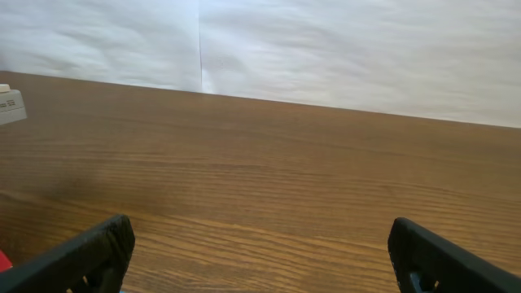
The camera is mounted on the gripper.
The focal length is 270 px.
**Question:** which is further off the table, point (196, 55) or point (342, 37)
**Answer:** Point (342, 37).

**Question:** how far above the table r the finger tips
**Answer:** 0.172 meters.

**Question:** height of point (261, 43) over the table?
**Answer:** 0.124 meters.

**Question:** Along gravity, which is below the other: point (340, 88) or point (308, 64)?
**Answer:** Point (340, 88).

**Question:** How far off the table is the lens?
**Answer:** 0.250 meters.

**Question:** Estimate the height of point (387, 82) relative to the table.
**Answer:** 0.072 meters.

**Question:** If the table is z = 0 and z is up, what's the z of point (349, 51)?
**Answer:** 0.125 meters.

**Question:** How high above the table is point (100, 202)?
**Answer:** 0.000 meters.

